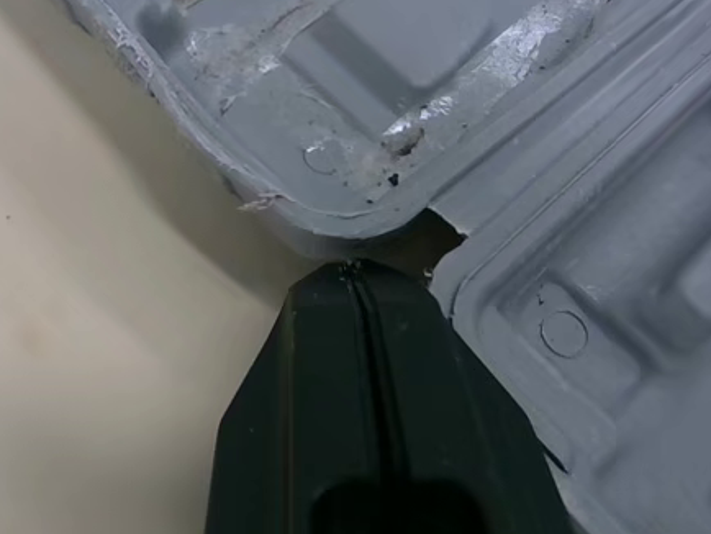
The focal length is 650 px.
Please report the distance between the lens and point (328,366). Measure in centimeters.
I'd say 6.7cm.
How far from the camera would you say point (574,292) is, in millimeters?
It's roughly 111mm from the lens.
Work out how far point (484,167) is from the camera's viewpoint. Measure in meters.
Estimated at 0.100m.
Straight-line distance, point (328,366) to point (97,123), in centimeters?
Best guess: 8.2cm.
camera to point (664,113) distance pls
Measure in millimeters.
The camera is 115mm from point (664,113).
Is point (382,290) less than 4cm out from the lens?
no
